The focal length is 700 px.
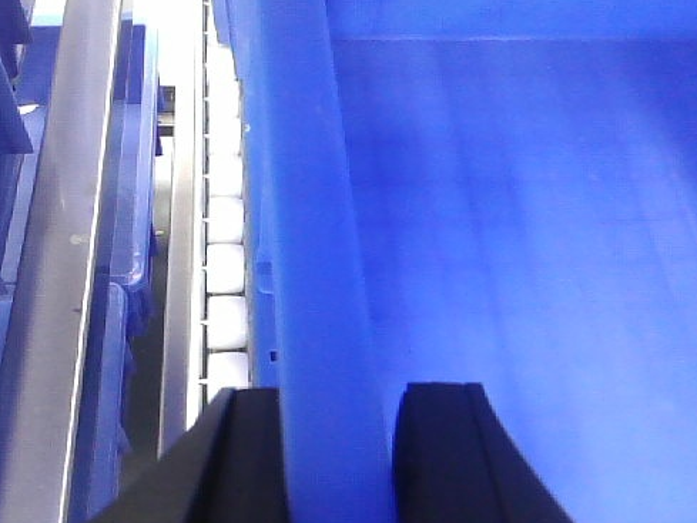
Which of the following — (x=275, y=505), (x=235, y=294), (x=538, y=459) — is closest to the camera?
(x=275, y=505)

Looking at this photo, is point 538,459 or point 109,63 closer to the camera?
point 538,459

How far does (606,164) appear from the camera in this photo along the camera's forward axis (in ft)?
1.107

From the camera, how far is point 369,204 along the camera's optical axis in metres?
0.318

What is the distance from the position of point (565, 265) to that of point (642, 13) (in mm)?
144

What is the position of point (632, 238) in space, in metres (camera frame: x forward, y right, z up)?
(0.322, 0.128, 0.011)

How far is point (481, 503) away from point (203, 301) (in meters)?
0.343

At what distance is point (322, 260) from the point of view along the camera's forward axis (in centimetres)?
11.9

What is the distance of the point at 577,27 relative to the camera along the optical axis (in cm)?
35.9

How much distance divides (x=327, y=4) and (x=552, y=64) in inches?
4.74

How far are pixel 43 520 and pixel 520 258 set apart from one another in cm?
23.7

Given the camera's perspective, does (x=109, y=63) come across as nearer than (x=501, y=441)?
No

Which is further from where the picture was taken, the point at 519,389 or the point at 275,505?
the point at 519,389

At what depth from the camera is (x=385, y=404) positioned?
0.249 m

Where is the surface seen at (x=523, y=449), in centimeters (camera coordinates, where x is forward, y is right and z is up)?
(27.3, 6.6, -7.1)

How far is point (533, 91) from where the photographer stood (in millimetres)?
350

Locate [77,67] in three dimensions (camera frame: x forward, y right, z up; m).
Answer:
(0.449, -0.175, 0.126)

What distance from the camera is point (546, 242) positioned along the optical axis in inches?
12.45

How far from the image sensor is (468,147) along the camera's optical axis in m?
0.334

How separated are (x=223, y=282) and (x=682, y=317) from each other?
23.8cm

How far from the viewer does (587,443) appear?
0.917 feet

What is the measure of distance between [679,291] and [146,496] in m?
0.286

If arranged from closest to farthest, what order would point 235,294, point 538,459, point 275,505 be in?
point 275,505, point 538,459, point 235,294
